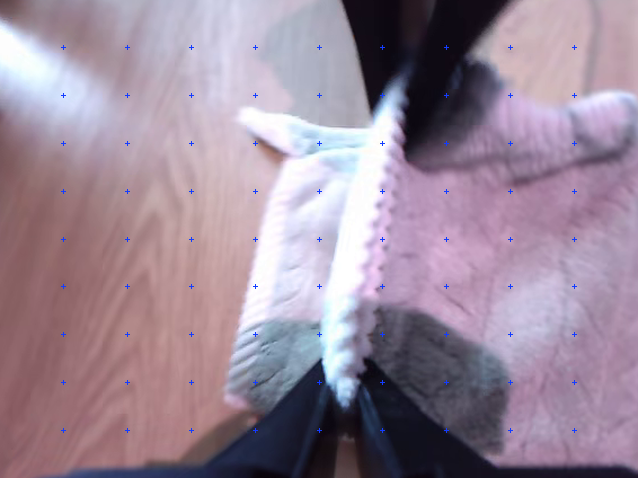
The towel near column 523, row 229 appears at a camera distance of 192 mm.
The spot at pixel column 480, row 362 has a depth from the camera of 177 mm.
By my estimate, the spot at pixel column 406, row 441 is 85 mm from the camera.
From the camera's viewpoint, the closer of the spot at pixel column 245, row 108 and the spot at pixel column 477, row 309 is the spot at pixel column 477, row 309.
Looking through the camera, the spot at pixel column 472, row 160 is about 190 mm away.
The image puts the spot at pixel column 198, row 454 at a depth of 219 mm.
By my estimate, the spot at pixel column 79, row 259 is 283 mm from the camera.
